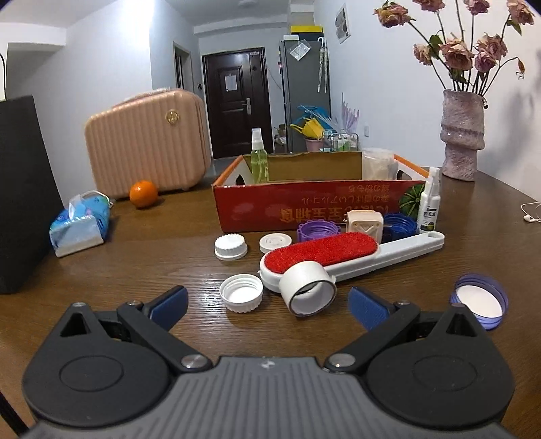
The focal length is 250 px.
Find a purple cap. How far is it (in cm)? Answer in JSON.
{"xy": [318, 230], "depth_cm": 30.7}
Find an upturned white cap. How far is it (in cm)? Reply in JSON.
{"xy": [241, 292], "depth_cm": 23.0}
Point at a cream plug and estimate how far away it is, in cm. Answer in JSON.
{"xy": [365, 221], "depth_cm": 27.8}
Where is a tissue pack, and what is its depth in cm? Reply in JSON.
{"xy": [79, 223], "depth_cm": 33.2}
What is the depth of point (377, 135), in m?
1.58
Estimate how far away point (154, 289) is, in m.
0.26
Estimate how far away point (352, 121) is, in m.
2.08
